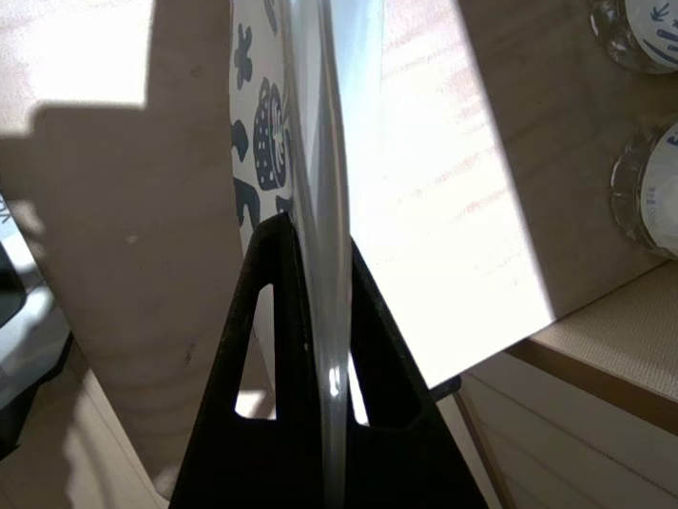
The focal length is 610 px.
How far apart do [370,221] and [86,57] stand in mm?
135

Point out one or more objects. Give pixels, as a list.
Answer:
- printed bag (259,103)

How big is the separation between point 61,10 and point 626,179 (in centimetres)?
25.6

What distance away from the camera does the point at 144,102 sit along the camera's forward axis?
9.06 inches

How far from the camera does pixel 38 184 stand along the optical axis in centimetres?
22.4

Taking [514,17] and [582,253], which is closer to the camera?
[514,17]

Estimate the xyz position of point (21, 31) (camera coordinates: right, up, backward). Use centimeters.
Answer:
(-11.8, 8.3, -21.1)

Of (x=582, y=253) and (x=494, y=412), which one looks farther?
(x=494, y=412)

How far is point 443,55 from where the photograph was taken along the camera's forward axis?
274 millimetres

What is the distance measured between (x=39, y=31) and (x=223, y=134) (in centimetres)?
7.9

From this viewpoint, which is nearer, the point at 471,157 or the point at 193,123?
the point at 193,123

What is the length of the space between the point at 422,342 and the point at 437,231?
0.168 feet

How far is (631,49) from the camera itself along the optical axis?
0.945 feet

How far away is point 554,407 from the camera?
2.925ft

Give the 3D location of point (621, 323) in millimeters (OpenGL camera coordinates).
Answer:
(125, -31, -299)

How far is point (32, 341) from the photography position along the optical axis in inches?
27.83

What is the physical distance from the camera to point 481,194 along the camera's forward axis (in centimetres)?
29.2

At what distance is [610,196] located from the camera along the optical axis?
1.043 feet
